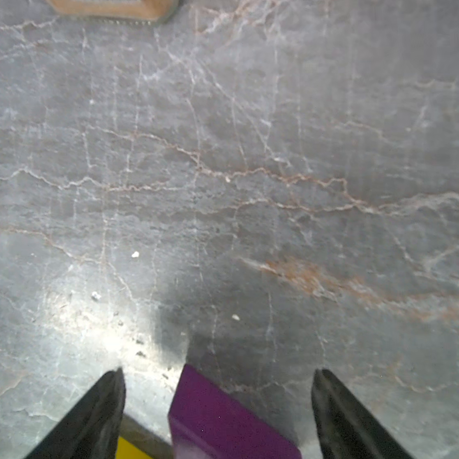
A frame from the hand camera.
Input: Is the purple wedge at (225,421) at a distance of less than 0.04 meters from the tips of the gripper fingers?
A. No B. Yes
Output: B
